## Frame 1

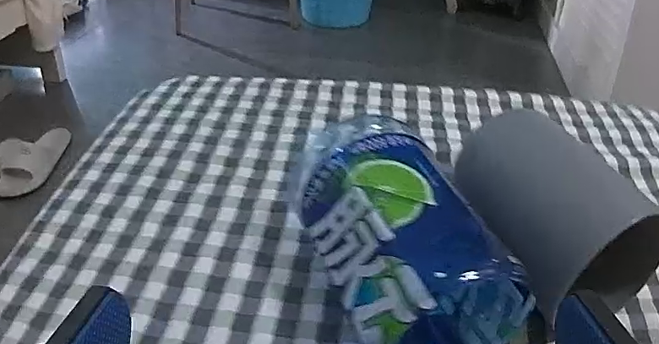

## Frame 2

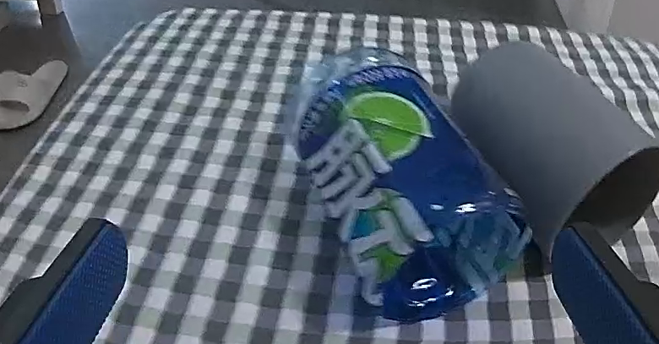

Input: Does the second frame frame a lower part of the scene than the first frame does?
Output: Yes.
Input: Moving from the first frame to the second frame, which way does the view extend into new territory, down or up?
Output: Down.
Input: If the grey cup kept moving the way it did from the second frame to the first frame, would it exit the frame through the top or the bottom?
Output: The bottom.
